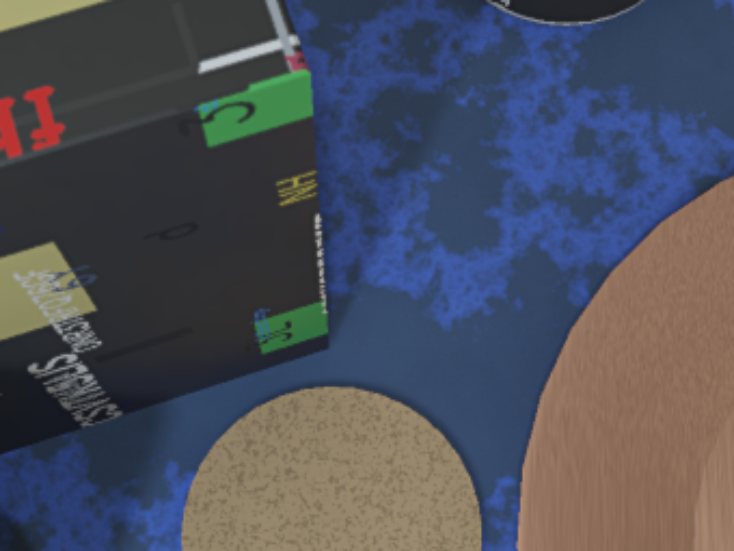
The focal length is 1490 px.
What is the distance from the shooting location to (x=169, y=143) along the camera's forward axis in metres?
0.266

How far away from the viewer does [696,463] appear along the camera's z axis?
1.444ft

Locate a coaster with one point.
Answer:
[331, 536]

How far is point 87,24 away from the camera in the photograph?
258 millimetres

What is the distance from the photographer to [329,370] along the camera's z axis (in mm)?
452

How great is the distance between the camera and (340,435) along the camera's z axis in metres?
0.443

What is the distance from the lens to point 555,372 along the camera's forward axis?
17.05 inches

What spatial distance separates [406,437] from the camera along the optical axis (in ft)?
1.452
